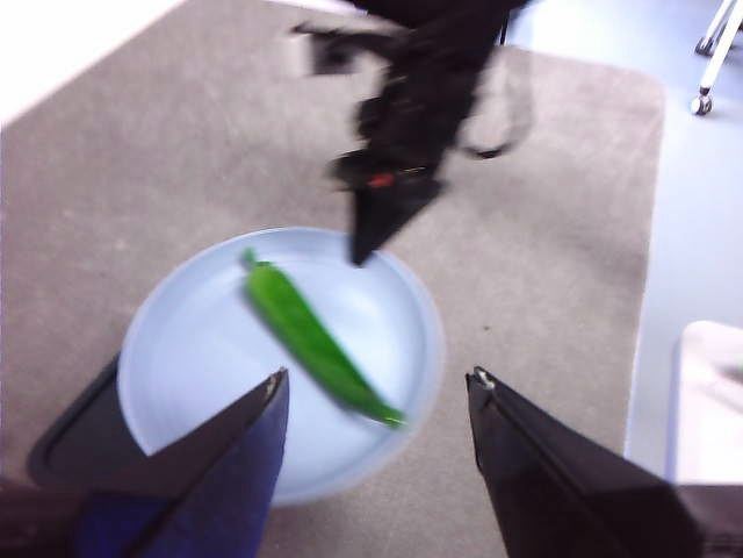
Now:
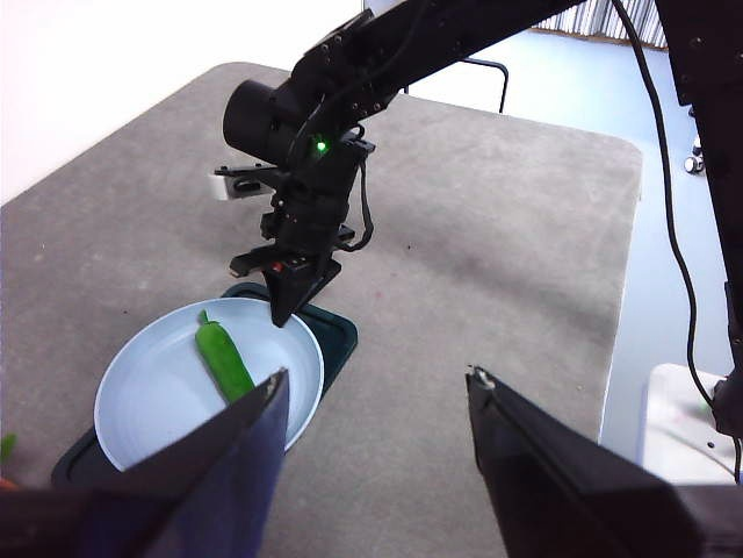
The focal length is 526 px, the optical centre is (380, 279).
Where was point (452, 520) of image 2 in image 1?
[474, 499]
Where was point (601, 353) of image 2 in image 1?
[630, 311]
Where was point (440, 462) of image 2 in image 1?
[458, 435]
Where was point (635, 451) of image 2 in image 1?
[669, 418]
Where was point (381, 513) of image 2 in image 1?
[395, 493]
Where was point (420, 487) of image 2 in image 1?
[438, 464]
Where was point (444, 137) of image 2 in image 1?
hidden
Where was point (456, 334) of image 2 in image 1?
[471, 292]
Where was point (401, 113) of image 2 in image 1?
hidden
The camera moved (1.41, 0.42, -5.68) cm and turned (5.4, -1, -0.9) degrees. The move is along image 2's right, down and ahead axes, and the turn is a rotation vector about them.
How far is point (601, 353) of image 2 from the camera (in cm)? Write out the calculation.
Same point in image 1: (630, 311)
Lens distortion: small
With the camera's turn undone = (630, 311) rotated by (-5.4, 1, 0.9) degrees = (643, 366)
Disparity in x = 643 - 601 = 42 px
Pixels from centre = 643 - 380 = 263 px
Depth = (focal length * move right - pixels from centre * move ahead) / disparity = (526 * 1.41 - 263 * (-5.68)) / 42 = (741.66 - (-1493.84)) / 42 = 2235.5 / 42 = 53.2 cm
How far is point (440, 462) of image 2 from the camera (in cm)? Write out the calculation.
Same point in image 1: (458, 435)
Lens distortion: small
With the camera's turn undone = (458, 435) rotated by (-5.4, 1, 0.9) degrees = (467, 493)
Disparity in y = 493 - 462 = 31 px
Pixels from centre = 493 - 279 = 214 px
Depth = (focal length * move down - pixels from centre * move ahead) / disparity = (526 * 0.42 - 214 * (-5.68)) / 31 = (220.92 - (-1215.52)) / 31 = 1436.44 / 31 = 46.3 cm
